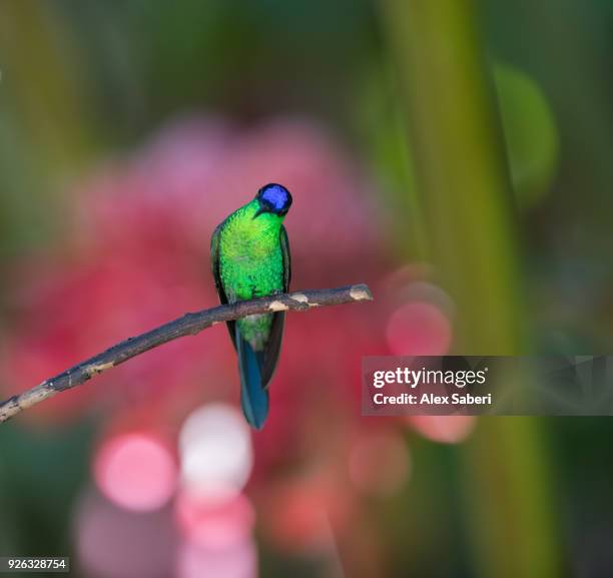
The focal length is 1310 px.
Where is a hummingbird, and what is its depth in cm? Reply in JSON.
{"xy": [252, 278], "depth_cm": 49.9}
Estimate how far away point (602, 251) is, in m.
0.561
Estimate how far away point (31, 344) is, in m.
0.513
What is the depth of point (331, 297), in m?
0.389
